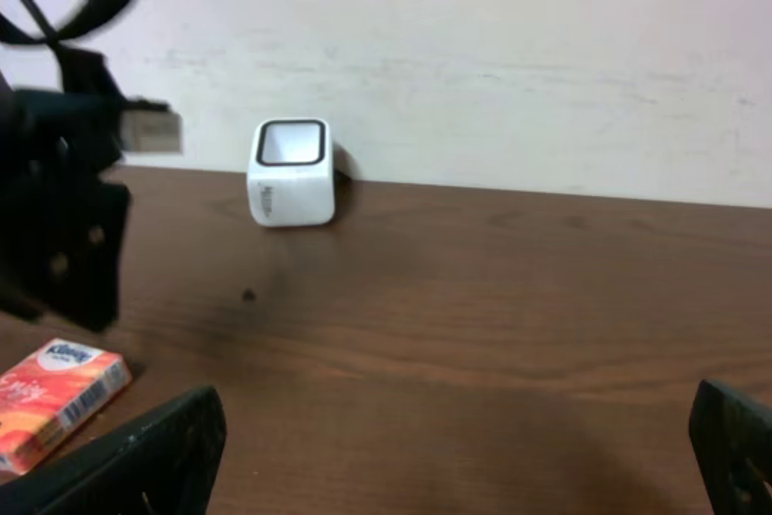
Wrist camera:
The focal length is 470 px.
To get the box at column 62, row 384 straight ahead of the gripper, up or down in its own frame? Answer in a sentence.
It's down.
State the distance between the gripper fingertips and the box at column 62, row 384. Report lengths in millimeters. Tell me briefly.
295mm from the fingertips.
